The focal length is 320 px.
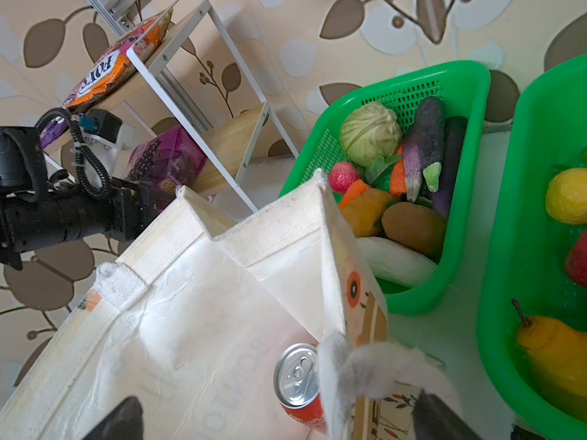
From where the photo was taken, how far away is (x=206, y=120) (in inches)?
33.30

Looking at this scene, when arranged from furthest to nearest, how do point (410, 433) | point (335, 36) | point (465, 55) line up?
point (335, 36)
point (465, 55)
point (410, 433)

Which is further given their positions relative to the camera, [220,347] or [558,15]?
[558,15]

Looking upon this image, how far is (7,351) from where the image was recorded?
0.579 meters

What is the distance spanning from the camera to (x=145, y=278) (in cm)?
24.7

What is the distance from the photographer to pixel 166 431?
28.2 cm

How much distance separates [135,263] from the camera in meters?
0.243

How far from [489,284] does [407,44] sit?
1.195 ft

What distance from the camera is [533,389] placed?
0.799 feet

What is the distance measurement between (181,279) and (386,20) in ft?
1.458

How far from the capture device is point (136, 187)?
15.68 inches

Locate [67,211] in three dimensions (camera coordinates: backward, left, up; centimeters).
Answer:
(-34.4, 25.2, 0.9)

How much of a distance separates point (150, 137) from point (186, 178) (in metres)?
0.309

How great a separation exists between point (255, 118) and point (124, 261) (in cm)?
38.7

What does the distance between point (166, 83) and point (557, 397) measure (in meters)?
0.853

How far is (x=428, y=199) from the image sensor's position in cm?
42.6

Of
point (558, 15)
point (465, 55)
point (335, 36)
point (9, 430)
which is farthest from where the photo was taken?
point (335, 36)

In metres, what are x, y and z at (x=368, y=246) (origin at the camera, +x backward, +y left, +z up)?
(-0.418, -0.096, -0.033)

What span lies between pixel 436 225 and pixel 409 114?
23.4cm

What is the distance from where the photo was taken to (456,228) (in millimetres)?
315

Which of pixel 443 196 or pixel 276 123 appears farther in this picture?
pixel 276 123

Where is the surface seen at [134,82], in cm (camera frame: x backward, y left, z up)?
(-38.1, 19.3, 15.5)

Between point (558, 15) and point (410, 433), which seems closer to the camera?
point (410, 433)
